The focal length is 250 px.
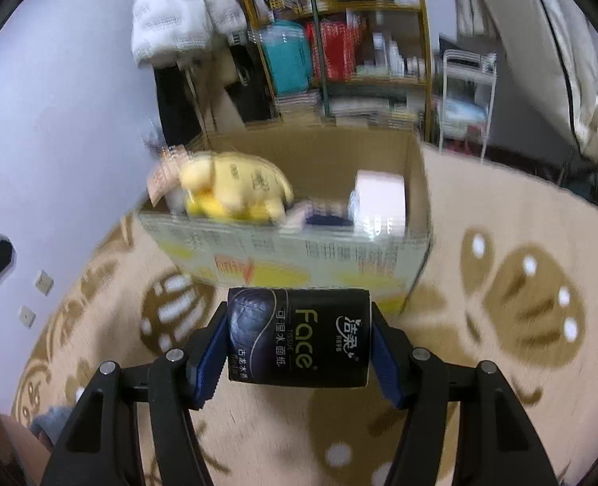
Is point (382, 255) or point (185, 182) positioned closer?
point (382, 255)

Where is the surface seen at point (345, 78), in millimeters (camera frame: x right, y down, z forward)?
(190, -665, 819)

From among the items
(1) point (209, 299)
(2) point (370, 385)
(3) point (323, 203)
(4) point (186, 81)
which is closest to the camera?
(2) point (370, 385)

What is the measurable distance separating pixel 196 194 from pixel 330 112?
2.941ft

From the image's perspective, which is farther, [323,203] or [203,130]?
[203,130]

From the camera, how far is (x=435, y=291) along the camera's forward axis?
0.214 meters

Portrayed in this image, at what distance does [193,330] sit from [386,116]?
1.046 meters

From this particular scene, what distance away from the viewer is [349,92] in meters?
0.903

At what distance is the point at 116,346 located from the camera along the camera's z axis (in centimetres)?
22.9

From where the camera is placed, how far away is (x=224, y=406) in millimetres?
180

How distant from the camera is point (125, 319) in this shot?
25.4cm

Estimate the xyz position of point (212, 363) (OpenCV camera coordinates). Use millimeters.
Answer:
(-31, 44, 77)

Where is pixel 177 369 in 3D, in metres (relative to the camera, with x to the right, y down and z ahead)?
(-0.039, 0.041, 0.064)

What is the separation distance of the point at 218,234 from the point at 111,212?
46.66 inches

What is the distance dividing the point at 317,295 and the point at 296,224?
0.138m

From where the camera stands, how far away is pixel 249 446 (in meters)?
0.153

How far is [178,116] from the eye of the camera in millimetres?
892

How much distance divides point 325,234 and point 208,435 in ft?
0.676

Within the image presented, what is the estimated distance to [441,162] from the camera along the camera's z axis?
1.143ft

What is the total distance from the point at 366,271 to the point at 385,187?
11.2 cm

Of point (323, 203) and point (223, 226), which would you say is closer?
point (223, 226)

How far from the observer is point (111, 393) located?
46mm

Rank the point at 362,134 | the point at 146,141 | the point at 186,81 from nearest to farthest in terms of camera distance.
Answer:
the point at 362,134 → the point at 186,81 → the point at 146,141
